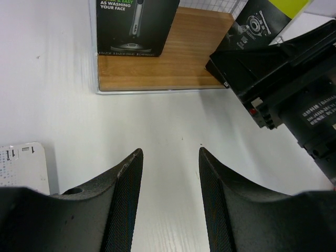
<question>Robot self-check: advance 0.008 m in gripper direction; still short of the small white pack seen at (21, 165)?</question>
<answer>Yes.</answer>
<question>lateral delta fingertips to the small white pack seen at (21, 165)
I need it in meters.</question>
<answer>left by 0.148</answer>
